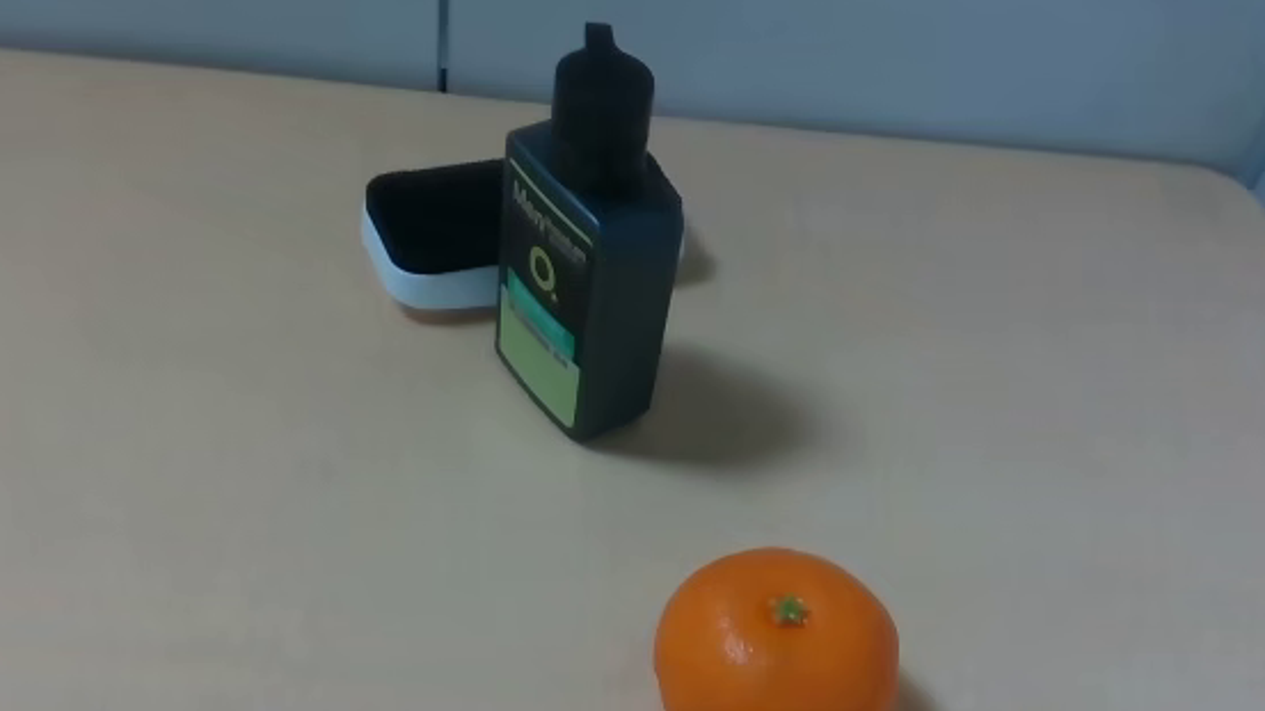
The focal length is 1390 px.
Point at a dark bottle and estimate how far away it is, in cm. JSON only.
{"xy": [593, 211], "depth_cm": 45.2}
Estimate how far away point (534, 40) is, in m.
0.636
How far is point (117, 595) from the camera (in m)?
0.450
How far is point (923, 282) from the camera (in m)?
0.616
